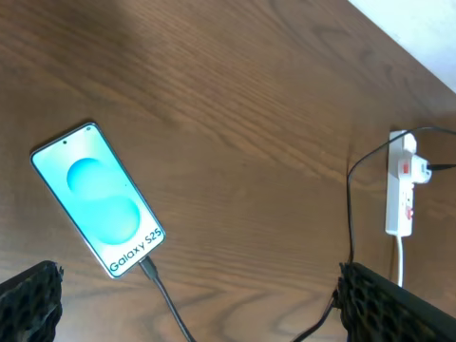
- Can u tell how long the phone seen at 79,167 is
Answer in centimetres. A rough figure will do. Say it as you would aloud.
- Fifteen centimetres
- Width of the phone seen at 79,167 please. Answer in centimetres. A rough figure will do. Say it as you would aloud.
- Seven centimetres
